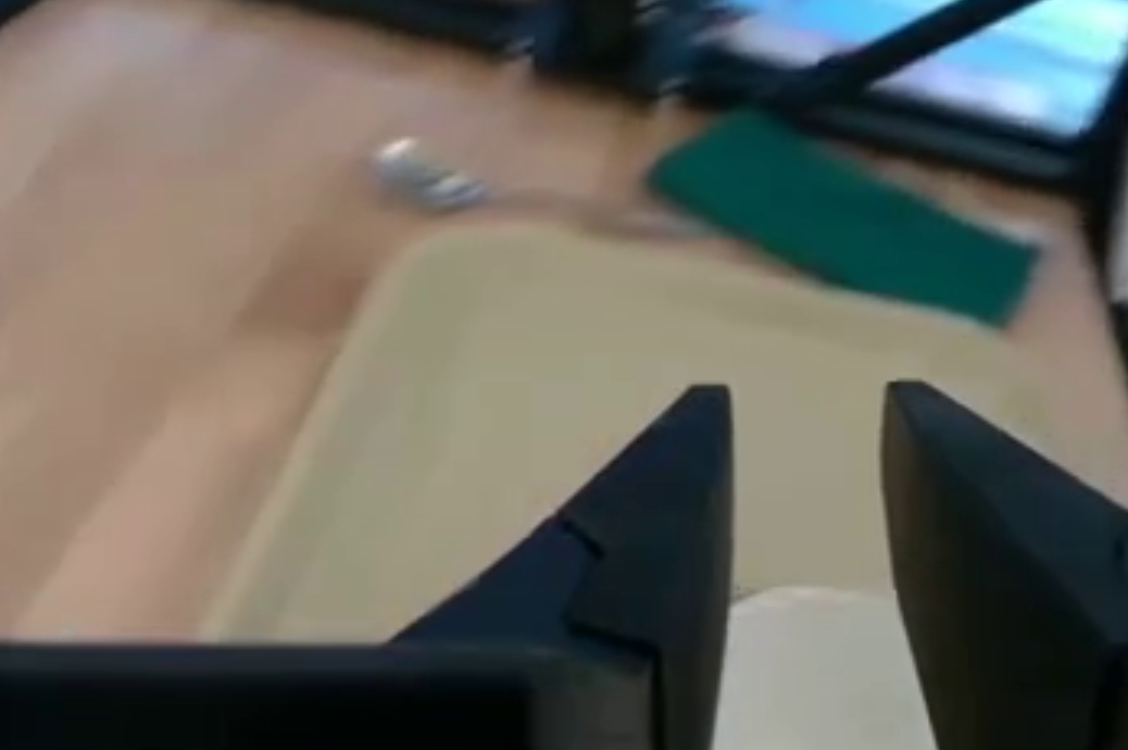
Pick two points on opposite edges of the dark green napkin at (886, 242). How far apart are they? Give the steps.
Actual size ≈ 23.5 cm
Opposite edges: (683, 144), (1014, 305)
Size in the image = √((1014 - 683)² + (305 - 144)²) = 368 px
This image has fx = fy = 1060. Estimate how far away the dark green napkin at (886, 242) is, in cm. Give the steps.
Distance = focal length · actual size / size in the image = 1060 · 23.5 / 368 = 67.7 cm
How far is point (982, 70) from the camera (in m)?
0.84
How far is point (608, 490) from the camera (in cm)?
7.8
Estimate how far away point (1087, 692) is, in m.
0.06
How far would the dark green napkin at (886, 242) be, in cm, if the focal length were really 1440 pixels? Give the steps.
Distance = focal length · actual size / size in the image = 1440 · 23.5 / 368 = 92.0 cm
